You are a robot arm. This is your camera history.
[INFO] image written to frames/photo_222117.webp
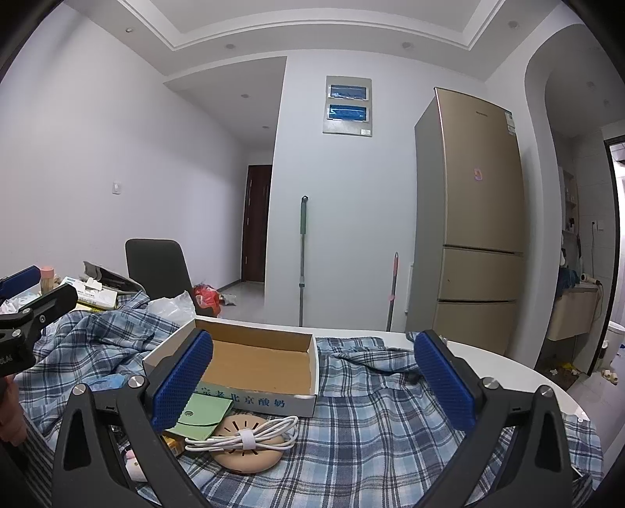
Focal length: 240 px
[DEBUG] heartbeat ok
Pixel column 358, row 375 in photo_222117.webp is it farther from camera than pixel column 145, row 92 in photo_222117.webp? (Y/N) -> N.
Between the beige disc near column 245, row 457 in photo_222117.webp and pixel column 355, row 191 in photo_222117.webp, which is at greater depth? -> Pixel column 355, row 191 in photo_222117.webp sits farther back.
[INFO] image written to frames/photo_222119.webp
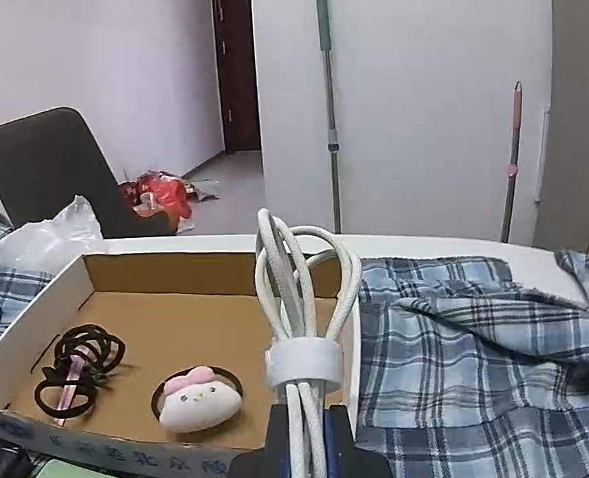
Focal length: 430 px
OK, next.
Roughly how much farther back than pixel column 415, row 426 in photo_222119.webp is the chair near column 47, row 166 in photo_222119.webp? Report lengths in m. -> 0.7 m, approximately.
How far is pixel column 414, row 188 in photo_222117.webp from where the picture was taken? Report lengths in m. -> Somewhere near 1.4 m.
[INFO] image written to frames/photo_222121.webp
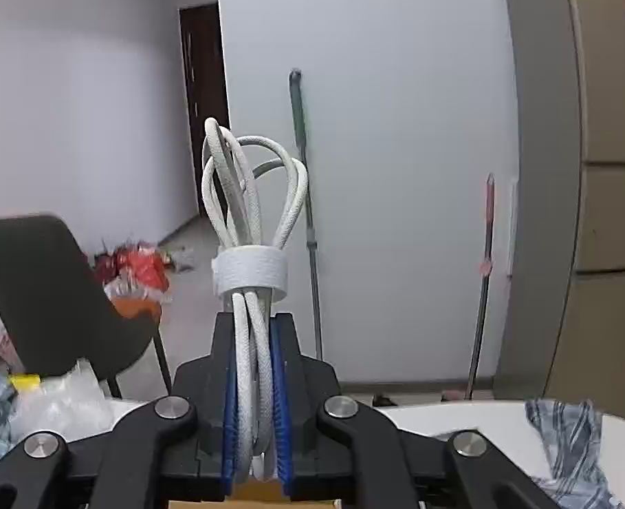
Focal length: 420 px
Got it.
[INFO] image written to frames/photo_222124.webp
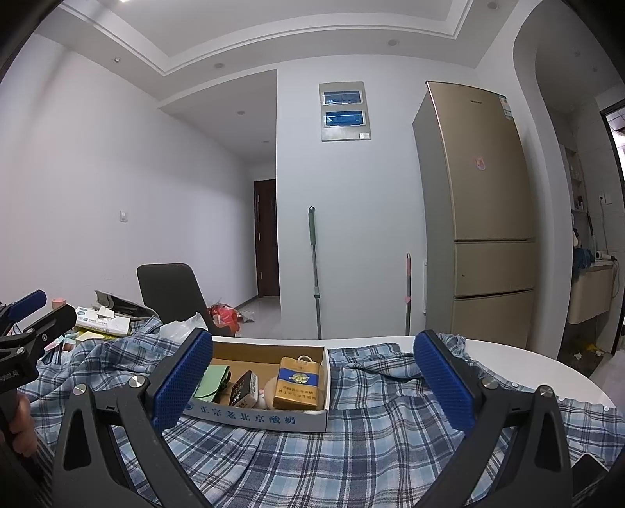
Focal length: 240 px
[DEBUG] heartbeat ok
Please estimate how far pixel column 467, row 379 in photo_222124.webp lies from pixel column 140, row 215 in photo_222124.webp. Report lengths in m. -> I'd say 2.3 m.
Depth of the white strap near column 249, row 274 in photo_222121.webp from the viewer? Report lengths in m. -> Approximately 0.1 m.
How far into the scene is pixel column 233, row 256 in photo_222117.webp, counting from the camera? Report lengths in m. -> 4.0 m, roughly.
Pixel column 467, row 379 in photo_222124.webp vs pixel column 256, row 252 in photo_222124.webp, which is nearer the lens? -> Pixel column 467, row 379 in photo_222124.webp is nearer.
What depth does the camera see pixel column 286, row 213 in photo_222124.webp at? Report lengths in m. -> About 1.5 m.
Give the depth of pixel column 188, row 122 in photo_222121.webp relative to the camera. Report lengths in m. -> 3.9 m, roughly.
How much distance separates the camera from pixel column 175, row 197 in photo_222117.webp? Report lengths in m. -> I'd estimate 2.2 m.
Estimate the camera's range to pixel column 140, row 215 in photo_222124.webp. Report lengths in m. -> About 1.7 m.
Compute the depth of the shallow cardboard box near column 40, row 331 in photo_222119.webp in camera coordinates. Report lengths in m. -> That's 0.3 m.
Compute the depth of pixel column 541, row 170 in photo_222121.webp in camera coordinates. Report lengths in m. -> Somewhere near 1.0 m.
